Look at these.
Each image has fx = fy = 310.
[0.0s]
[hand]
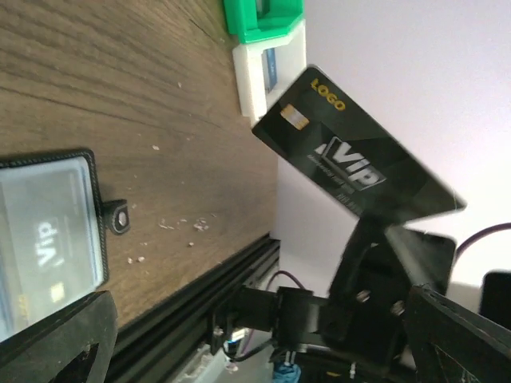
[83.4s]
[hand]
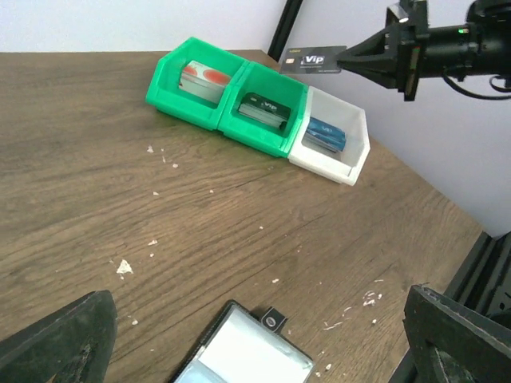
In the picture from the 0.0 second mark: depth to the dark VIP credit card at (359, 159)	13.4 centimetres
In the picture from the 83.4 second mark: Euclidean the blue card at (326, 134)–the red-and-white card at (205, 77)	25.1 centimetres
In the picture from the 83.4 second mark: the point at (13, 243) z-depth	30.0 centimetres
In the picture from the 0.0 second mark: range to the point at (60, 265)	19.5 centimetres
